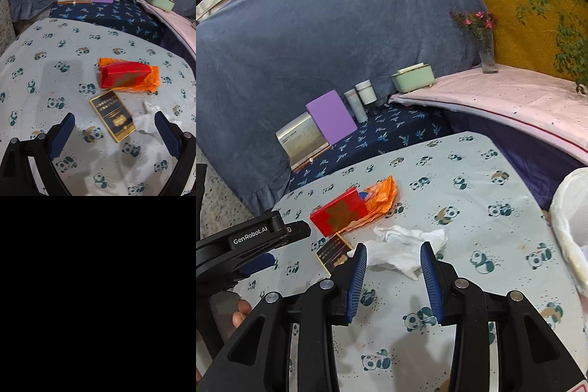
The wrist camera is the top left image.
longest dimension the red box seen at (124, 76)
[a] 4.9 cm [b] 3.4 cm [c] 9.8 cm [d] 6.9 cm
c
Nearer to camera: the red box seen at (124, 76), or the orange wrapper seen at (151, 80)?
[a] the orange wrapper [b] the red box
b
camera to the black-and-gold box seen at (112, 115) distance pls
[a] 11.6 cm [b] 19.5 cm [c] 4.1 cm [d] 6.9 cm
b
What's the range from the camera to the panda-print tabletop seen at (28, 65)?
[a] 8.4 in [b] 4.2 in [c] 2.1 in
a
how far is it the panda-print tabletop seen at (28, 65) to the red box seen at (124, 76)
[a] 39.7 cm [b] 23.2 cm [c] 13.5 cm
b
